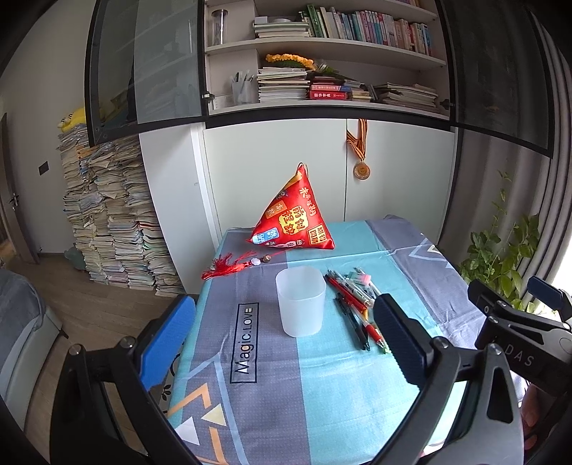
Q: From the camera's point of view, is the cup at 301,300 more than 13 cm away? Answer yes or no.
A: Yes
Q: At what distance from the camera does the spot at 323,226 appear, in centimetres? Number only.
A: 52.0
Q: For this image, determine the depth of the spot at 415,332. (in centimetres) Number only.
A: 7.2
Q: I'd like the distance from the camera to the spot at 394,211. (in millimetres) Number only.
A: 873
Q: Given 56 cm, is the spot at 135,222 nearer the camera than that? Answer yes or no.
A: No
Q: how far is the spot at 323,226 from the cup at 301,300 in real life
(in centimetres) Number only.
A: 27.3
